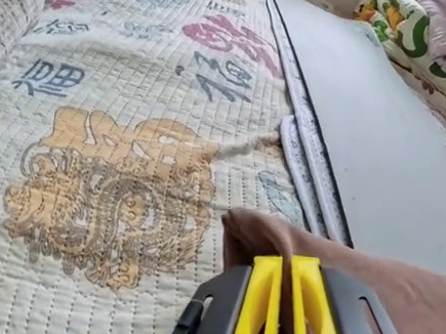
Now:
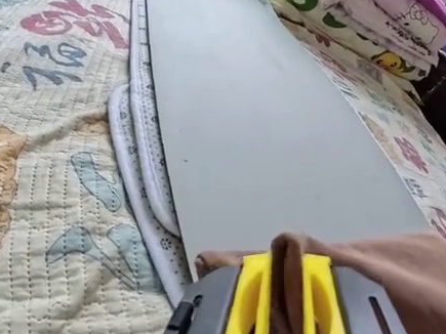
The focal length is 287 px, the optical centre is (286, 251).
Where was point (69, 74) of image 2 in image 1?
[239, 93]
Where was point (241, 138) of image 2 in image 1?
[387, 184]
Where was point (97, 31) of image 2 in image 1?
[256, 56]
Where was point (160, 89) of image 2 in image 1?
[323, 127]
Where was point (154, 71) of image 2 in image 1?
[315, 108]
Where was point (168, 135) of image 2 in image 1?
[337, 173]
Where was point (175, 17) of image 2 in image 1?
[316, 55]
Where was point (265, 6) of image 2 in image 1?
[377, 48]
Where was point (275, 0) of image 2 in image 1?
[386, 43]
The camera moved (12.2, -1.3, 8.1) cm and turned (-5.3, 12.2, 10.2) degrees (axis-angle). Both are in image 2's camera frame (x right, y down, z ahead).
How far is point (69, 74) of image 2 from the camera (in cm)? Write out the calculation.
Same point in image 1: (239, 93)
Lens distortion: too large to triangulate
Depth ~ 33.7 cm
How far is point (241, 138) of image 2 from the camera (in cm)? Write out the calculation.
Same point in image 1: (387, 184)
Lens distortion: too large to triangulate
Depth ~ 43.6 cm
